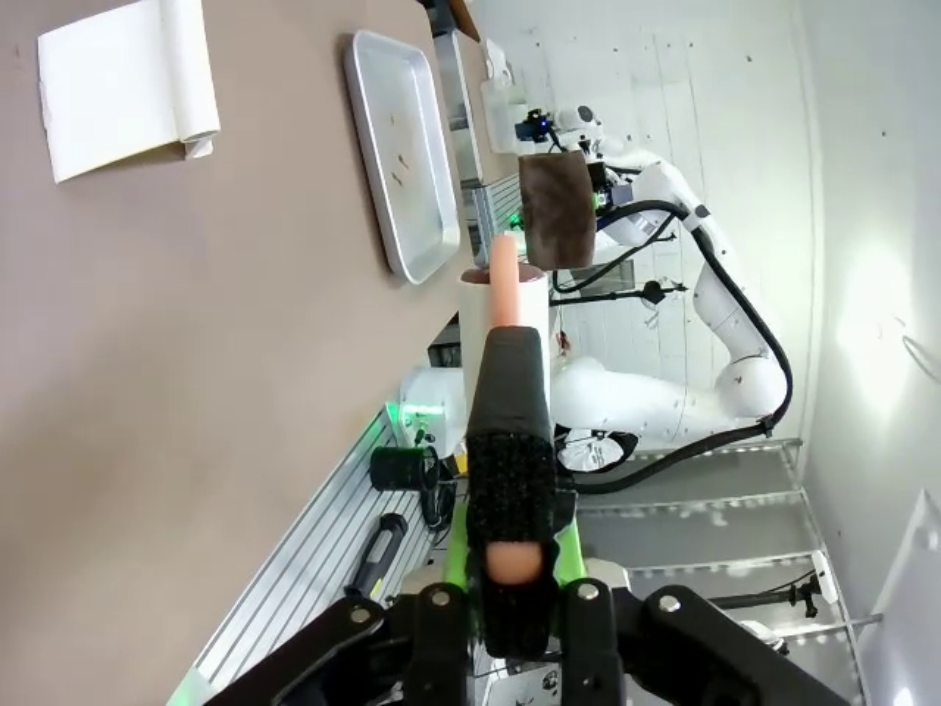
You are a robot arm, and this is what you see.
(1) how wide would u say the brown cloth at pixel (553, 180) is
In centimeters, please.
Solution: approx. 9.7 cm
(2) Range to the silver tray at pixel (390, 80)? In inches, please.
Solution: approx. 28.5 in
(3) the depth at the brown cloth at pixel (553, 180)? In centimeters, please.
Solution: approx. 69.1 cm
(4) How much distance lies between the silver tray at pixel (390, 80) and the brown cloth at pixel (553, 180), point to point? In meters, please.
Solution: approx. 0.296 m
